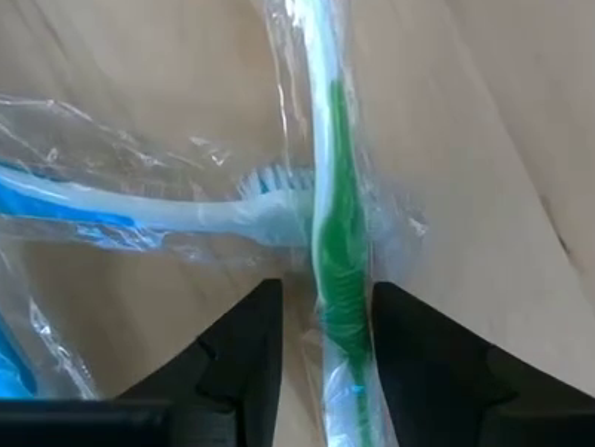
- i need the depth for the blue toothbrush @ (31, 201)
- The depth is 3.5 inches.
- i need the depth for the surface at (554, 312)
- The depth is 5.2 inches.
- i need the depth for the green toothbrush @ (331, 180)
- The depth is 3.9 inches.
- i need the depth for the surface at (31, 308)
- The depth is 3.7 inches.
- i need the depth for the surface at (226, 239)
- The depth is 4.1 inches.
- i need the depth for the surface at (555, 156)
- The depth is 5.1 inches.
